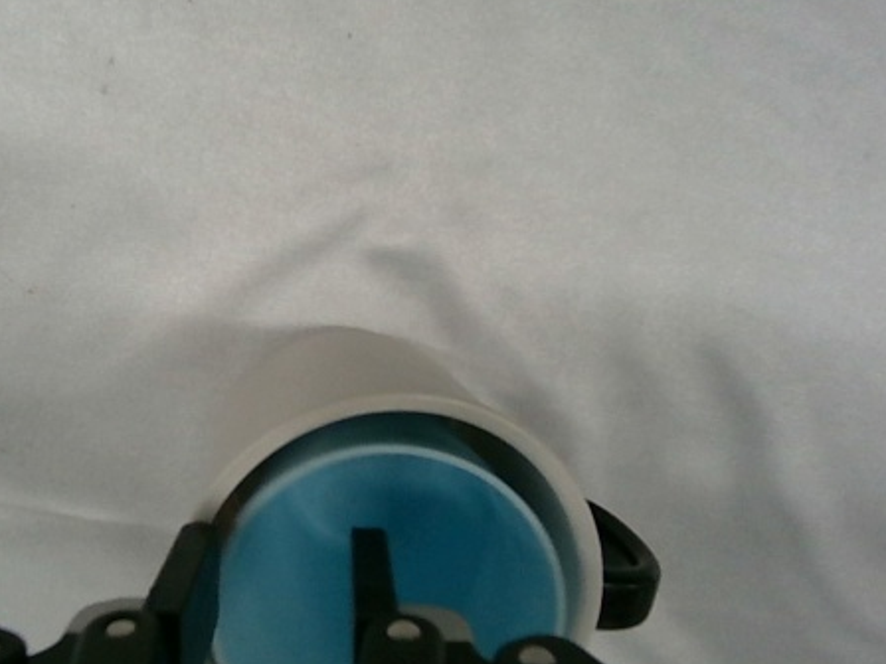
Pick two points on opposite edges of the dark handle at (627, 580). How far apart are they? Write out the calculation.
Actual size ≈ 2.8 cm
Opposite edges: (624, 524), (630, 626)
Size in the image = √((630 - 624)² + (626 - 524)²) = 102 px
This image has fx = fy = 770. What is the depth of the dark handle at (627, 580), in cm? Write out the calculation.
Distance = focal length × actual size / size in the image = 770 × 2.8 / 102 = 21.1 cm
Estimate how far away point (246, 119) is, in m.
0.225
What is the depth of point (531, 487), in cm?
17.6
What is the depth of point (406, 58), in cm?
22.7
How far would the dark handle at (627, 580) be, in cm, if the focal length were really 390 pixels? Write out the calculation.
Distance = focal length × actual size / size in the image = 390 × 2.8 / 102 = 10.7 cm
